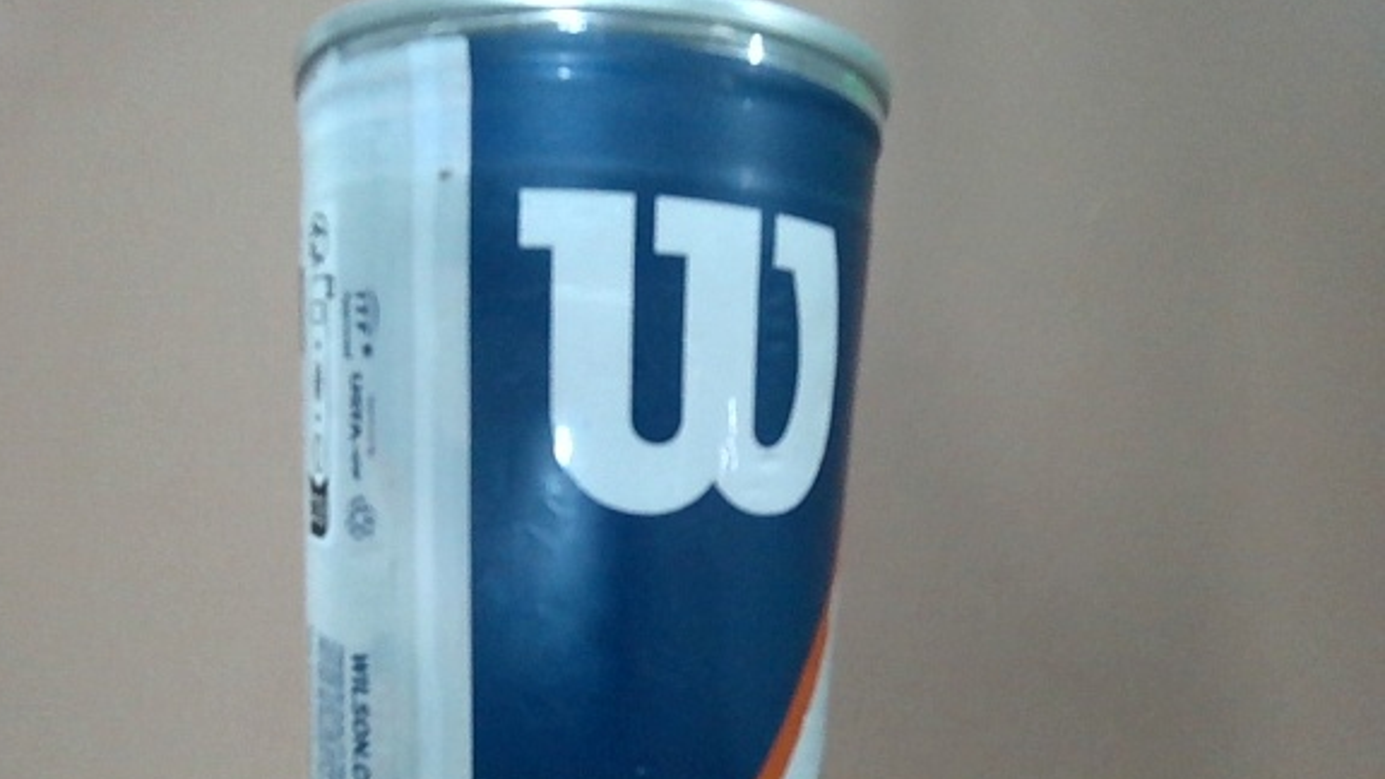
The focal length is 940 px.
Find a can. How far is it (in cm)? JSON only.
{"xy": [590, 578], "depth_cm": 8.9}
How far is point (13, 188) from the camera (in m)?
0.344
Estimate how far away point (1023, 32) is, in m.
0.382
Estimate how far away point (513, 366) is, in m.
0.086
